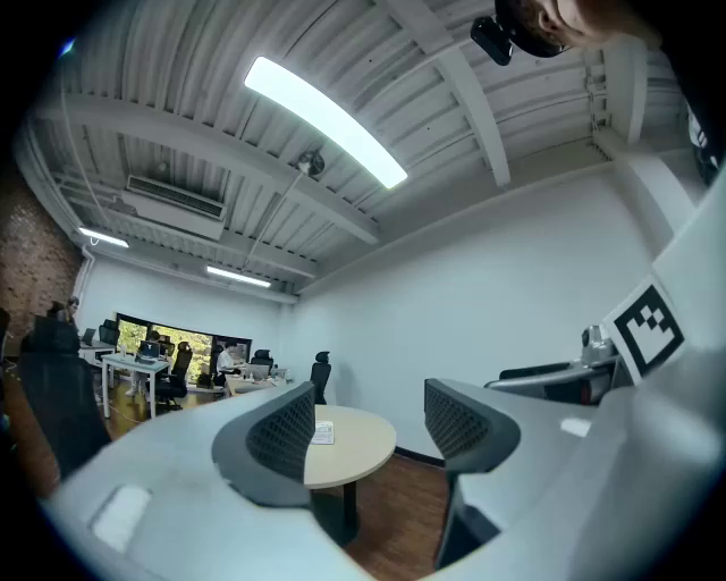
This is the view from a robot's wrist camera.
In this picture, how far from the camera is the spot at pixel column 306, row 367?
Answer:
311 centimeters.
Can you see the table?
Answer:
Yes.
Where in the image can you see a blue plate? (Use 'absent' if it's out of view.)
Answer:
absent
